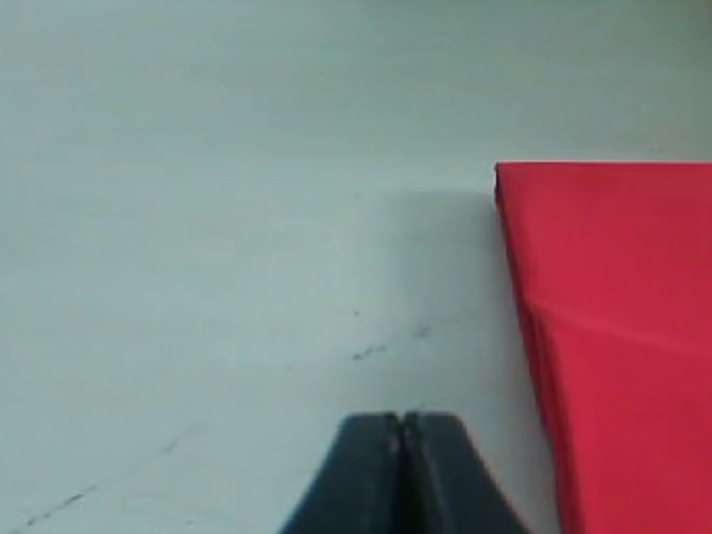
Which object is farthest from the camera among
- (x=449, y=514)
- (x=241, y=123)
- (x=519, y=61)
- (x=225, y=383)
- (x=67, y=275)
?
(x=519, y=61)

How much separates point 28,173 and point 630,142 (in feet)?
0.934

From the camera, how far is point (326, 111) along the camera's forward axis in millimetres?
517

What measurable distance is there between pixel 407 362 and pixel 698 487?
0.359ft

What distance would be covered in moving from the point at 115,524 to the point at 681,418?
0.596 ft

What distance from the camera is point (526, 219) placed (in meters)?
0.403

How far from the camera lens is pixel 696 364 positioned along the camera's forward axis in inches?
13.76

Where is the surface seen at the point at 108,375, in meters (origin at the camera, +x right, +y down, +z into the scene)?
(-0.087, 0.038, 0.369)

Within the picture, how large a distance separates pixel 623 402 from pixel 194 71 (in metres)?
0.312

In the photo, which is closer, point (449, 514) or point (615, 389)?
point (449, 514)

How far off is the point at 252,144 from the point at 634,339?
8.54 inches

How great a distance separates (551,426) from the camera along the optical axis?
0.328 m

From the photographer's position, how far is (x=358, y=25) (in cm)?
59.5

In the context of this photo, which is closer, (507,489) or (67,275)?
(507,489)

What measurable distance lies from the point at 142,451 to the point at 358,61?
0.944ft

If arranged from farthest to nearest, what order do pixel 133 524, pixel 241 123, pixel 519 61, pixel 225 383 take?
pixel 519 61, pixel 241 123, pixel 225 383, pixel 133 524

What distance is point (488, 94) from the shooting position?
1.744ft

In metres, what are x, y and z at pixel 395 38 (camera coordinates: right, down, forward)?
(0.023, -0.132, 0.583)

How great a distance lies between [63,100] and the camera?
52.2 centimetres

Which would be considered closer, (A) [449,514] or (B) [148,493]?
(A) [449,514]

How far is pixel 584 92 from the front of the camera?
0.534 meters

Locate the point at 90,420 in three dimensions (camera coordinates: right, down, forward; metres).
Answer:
(-0.089, 0.051, 0.352)

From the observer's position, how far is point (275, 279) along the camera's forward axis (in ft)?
1.346
